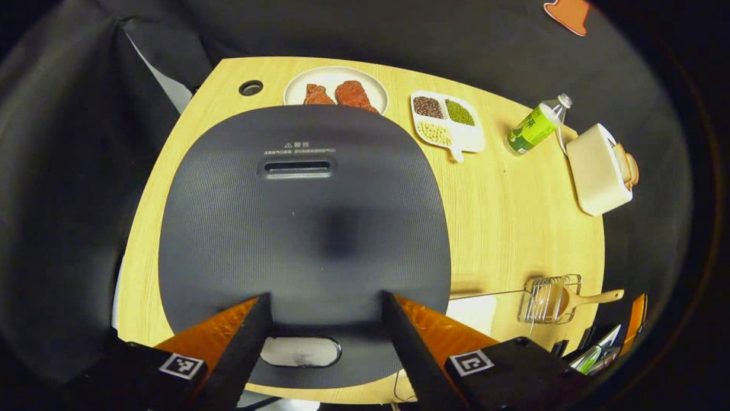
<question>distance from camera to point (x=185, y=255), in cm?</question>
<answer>13.4 cm</answer>
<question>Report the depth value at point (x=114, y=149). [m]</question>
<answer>0.459 m</answer>
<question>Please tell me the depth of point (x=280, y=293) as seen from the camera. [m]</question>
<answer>0.141 m</answer>
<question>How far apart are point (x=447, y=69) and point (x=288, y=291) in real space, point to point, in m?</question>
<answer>0.620 m</answer>
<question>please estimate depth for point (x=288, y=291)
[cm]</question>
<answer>14.3 cm</answer>
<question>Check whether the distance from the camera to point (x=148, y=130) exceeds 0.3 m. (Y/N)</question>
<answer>Y</answer>
